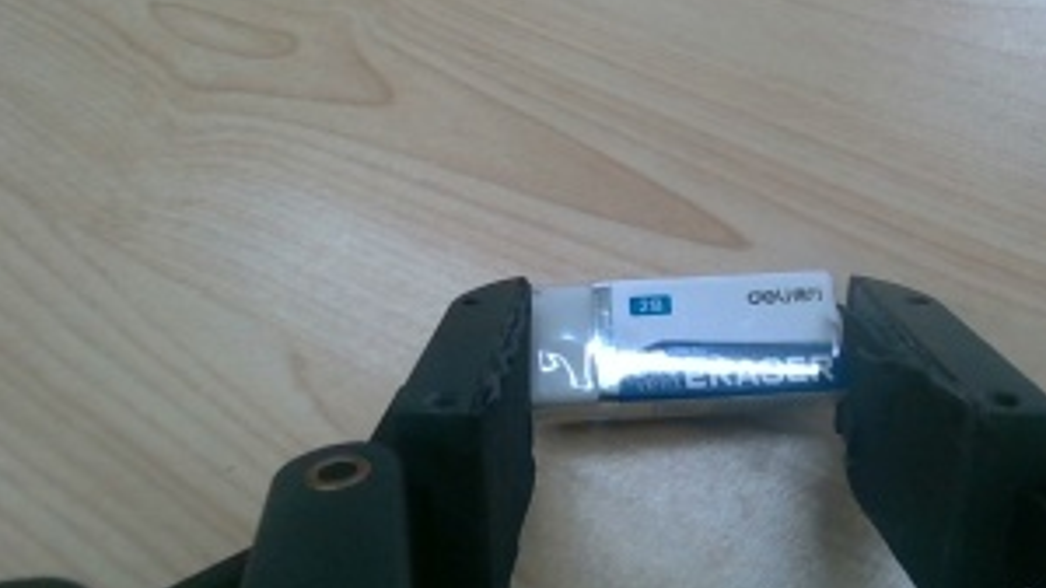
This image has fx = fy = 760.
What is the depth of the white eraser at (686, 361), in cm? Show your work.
Physical size ≈ 1.7 cm
Opposite edges: (681, 276), (690, 412)
Apparent size = √((690 - 681)² + (412 - 276)²) = 136 px
Distance = focal length · physical size / apparent size = 760 · 1.7 / 136 = 9.5 cm
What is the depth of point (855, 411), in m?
0.09
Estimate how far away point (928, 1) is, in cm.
14.6
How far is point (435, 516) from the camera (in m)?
0.07
